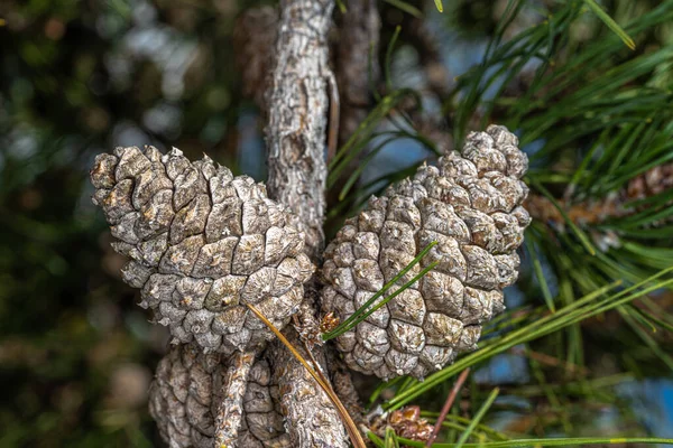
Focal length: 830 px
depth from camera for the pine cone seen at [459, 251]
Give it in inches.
8.2 in
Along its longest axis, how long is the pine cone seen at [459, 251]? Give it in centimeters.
7.2 cm
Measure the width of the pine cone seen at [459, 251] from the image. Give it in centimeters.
4.4 cm
